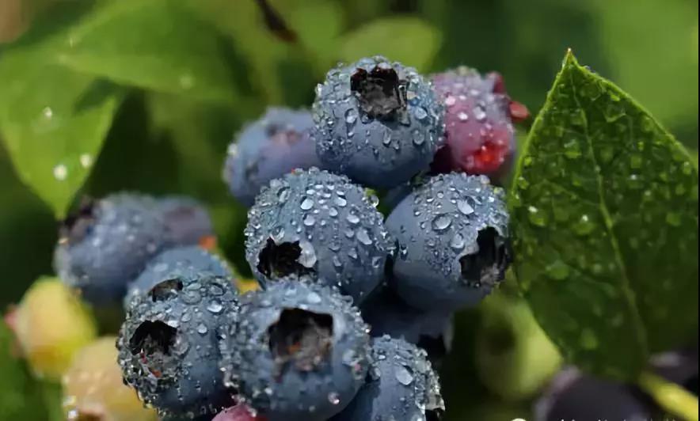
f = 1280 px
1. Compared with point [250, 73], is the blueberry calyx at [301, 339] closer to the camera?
yes
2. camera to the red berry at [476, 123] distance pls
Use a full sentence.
The z-distance from the camera to the red berry at [476, 123] is 5.4 inches.
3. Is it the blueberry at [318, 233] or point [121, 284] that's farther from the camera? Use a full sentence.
Depth comparison of the blueberry at [318, 233] and point [121, 284]: the farther is point [121, 284].
